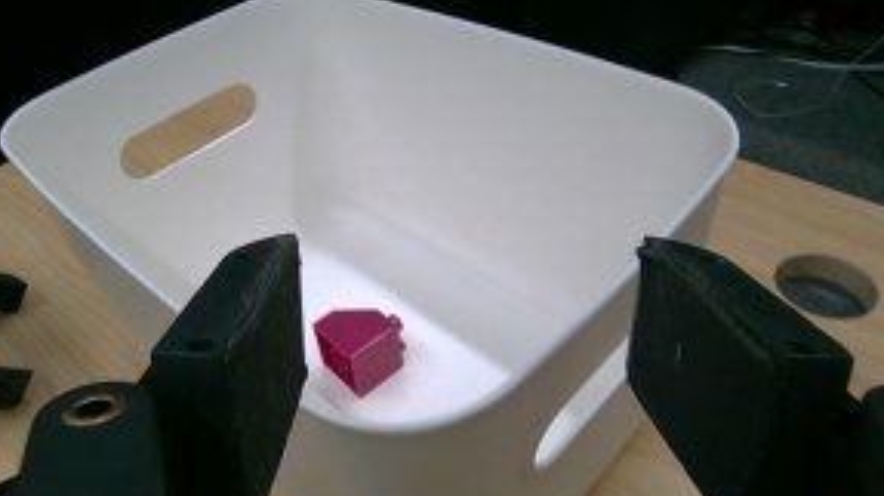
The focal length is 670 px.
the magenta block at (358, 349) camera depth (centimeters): 31
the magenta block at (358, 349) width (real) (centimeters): 4
